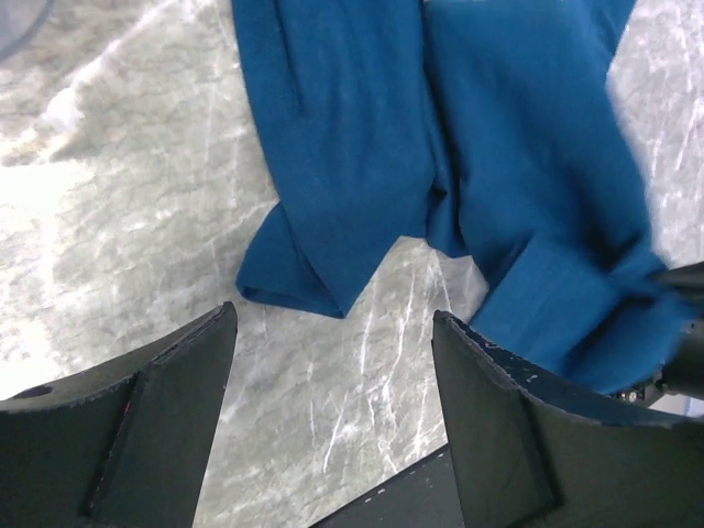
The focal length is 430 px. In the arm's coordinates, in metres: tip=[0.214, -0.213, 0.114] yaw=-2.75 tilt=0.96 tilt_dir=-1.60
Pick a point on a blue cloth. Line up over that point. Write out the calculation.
Blue cloth: at (453, 123)
Going straight down, the gripper lands at: (250, 293)
Error right in the image ≈ 0.098 m
Error up in the image ≈ 0.095 m
Image right, in the arm's axes = (cos(yaw), sin(yaw)) = (cos(-2.75), sin(-2.75)) = (-0.924, -0.382)
Image up, in the arm's axes = (-sin(yaw), cos(yaw)) = (0.382, -0.924)
Move = error right * image right + error up * image up = 0.098 * (-0.924, -0.382) + 0.095 * (0.382, -0.924) = (-0.054, -0.125) m
Target = tip + move = (0.214, -0.213) + (-0.054, -0.125) = (0.160, -0.338) m
Distance to move = sqrt((-0.054)^2 + (-0.125)^2) = 0.136 m
Lined up already (within 0.02 m)? 0.136 >= 0.02, so no
